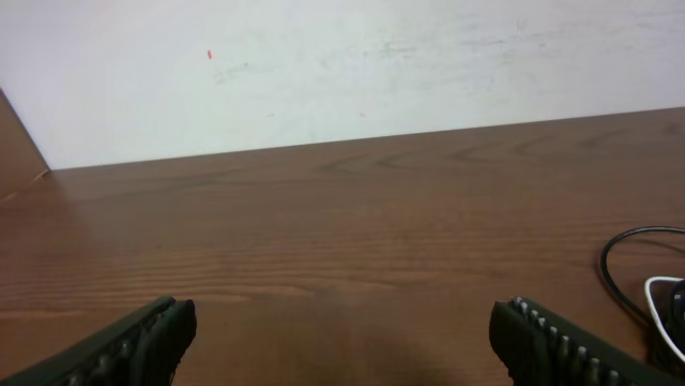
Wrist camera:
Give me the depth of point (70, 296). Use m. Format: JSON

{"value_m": 0.351}

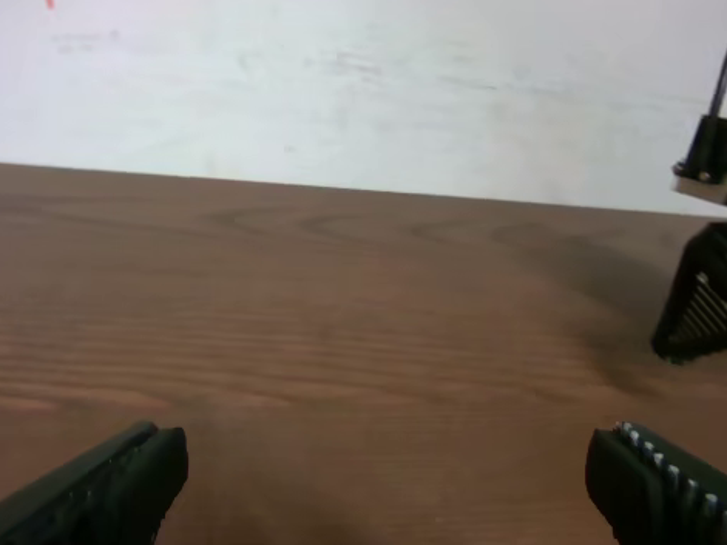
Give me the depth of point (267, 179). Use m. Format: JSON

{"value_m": 0.600}

